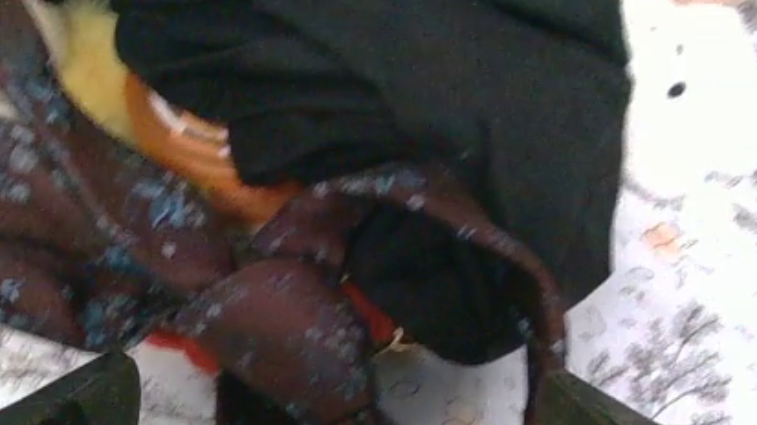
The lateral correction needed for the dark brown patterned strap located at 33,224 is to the left.
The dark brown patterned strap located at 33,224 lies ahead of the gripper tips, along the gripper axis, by 3.5 cm.
